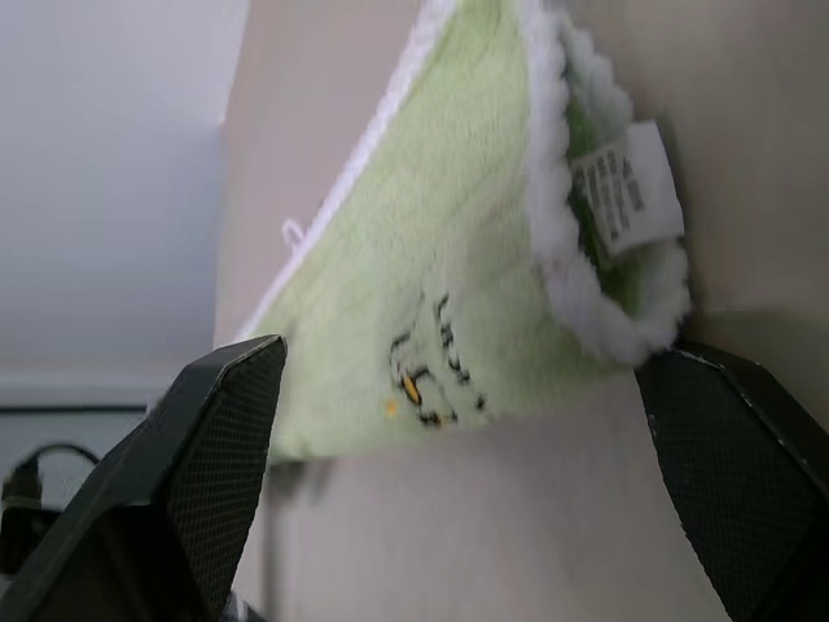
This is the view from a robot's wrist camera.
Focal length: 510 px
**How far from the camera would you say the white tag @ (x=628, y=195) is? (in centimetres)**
8 cm

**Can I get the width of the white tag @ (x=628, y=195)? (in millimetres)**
13 mm

